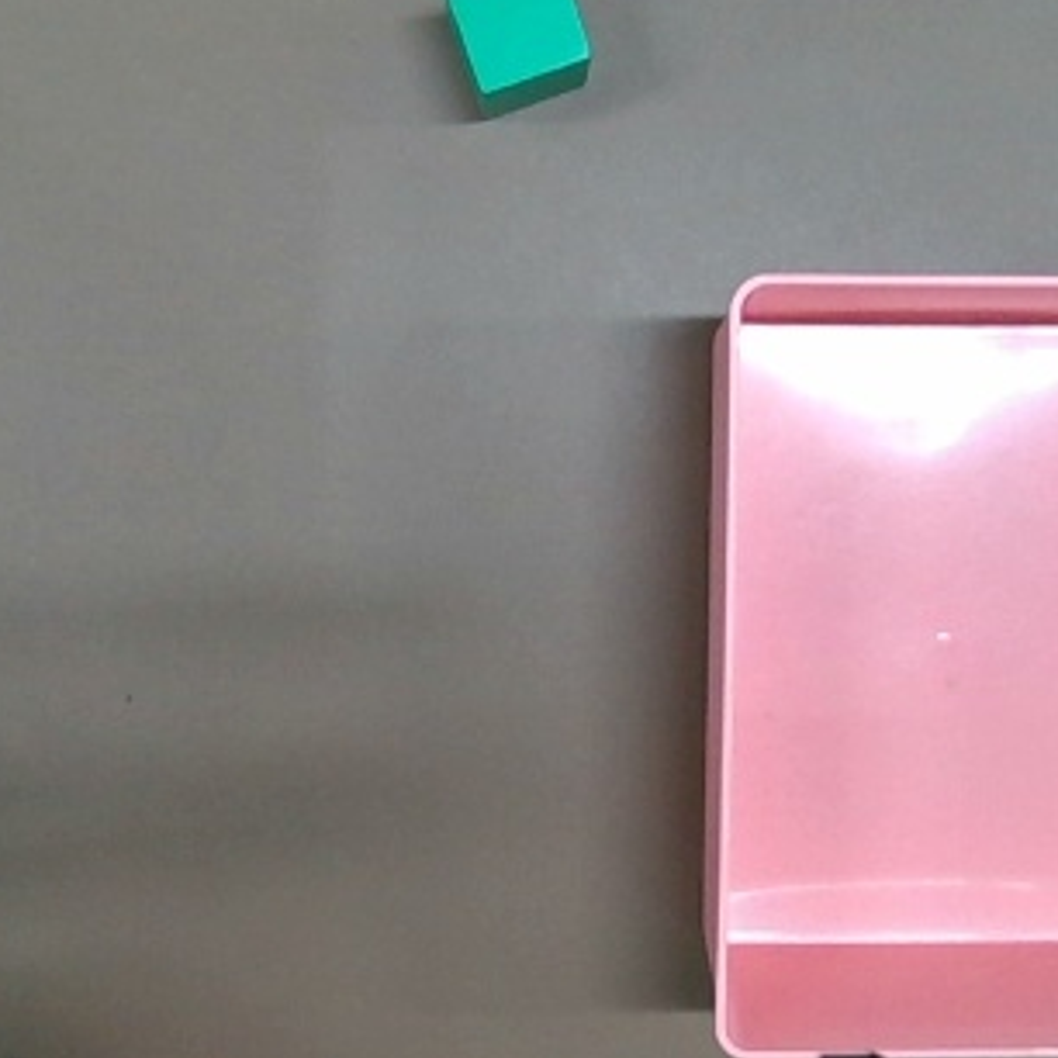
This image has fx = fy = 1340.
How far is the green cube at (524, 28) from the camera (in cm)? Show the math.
Actual size ≈ 4.9 cm
Edges: (464, 47), (580, 11)
Apparent size = √((580 − 464)² + (47 − 11)²) = 121 px
Distance = focal length × actual size ÷ apparent size = 1340 × 4.9 ÷ 121 = 54.3 cm
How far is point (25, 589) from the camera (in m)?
0.629
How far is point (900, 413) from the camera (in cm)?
61.6
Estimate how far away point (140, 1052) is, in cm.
65.8
